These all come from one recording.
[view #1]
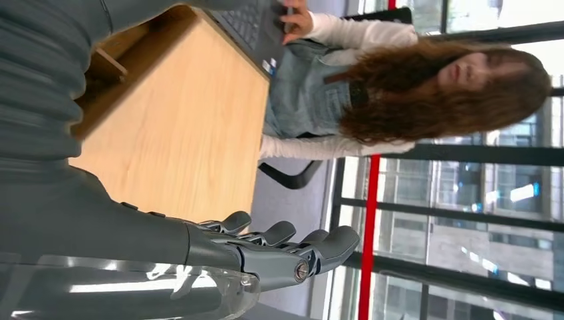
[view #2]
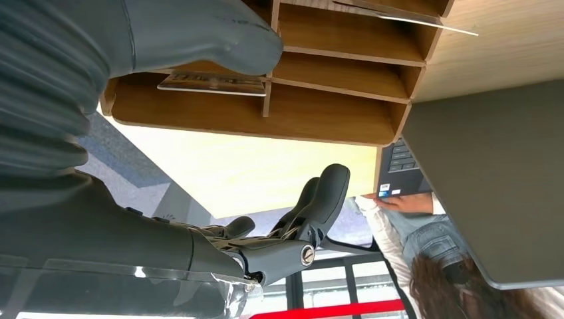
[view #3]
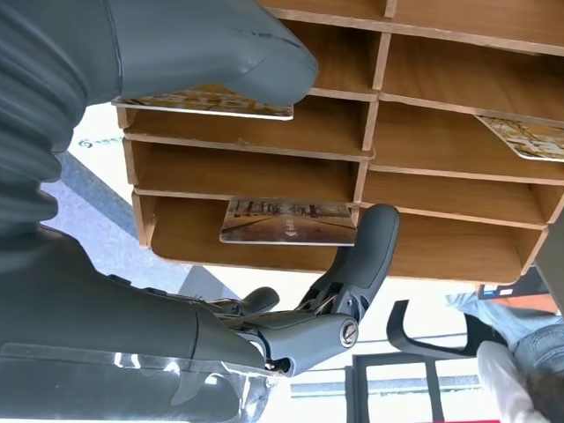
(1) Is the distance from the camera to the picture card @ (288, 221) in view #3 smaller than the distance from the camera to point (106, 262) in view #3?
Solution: Yes
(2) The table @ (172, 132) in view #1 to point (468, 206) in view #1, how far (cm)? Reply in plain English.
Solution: About 256 centimeters, straight-line.
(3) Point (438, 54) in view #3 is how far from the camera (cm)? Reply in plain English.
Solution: About 17 centimeters.
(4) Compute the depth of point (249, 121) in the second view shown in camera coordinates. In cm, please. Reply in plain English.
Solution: 20 centimeters, roughly.
